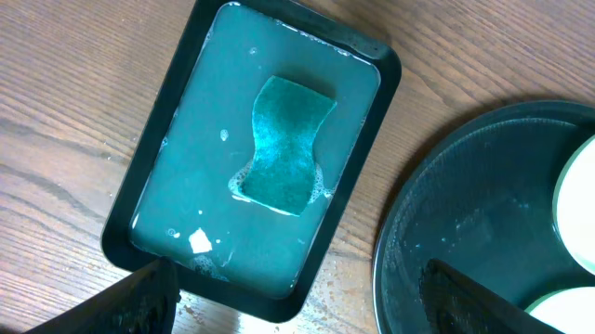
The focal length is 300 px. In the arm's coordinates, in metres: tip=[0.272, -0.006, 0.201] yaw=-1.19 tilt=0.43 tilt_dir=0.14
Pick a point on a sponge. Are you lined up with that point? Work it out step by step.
Sponge: pixel (283, 144)
Spot straight below the gripper: (277, 196)
Offset right in the image ≈ 0.005 m
Offset up in the image ≈ 0.047 m
Image right, in the arm's axes = (cos(yaw), sin(yaw)) = (cos(-1.19), sin(-1.19)) = (0.372, -0.928)
Image up, in the arm's axes = (-sin(yaw), cos(yaw)) = (0.928, 0.372)
Move = offset right × image right + offset up × image up = 0.005 × (0.372, -0.928) + 0.047 × (0.928, 0.372) = (0.045, 0.013) m
New position = tip + move = (0.272, -0.006) + (0.045, 0.013) = (0.317, 0.007) m
Distance to move = √(0.045² + 0.013²) = 0.047 m
Lined up (within 0.02 m)? 0.047 ≥ 0.02, so no
